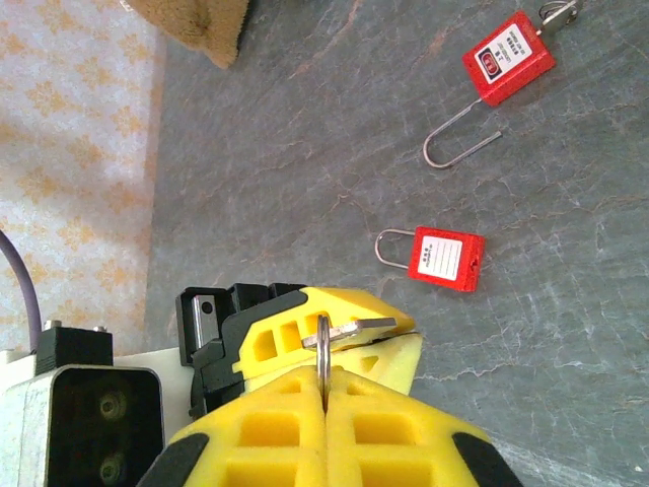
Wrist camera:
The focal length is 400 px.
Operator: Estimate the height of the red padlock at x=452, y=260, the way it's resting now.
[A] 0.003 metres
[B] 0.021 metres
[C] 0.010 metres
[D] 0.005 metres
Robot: [B]
